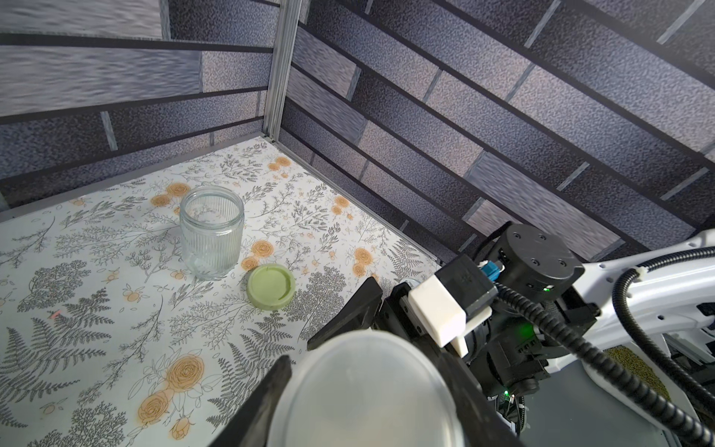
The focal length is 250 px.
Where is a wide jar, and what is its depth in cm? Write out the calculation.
Location: (212, 218)
Opposite edges: (212, 186), (212, 279)
Size in the image = 279 - 186 = 93 px
Real size ~ 14.0 cm
Depth = focal length * real size / size in the image = 250 * 14.0 / 93 = 37.6 cm
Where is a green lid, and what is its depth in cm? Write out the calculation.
Location: (272, 281)
Opposite edges: (247, 287), (295, 287)
Size in the image = 295 - 247 = 48 px
Real size ~ 7.8 cm
Depth = focal length * real size / size in the image = 250 * 7.8 / 48 = 40.6 cm
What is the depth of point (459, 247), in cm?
72.7
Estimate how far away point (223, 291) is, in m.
0.408
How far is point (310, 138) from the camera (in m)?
0.780
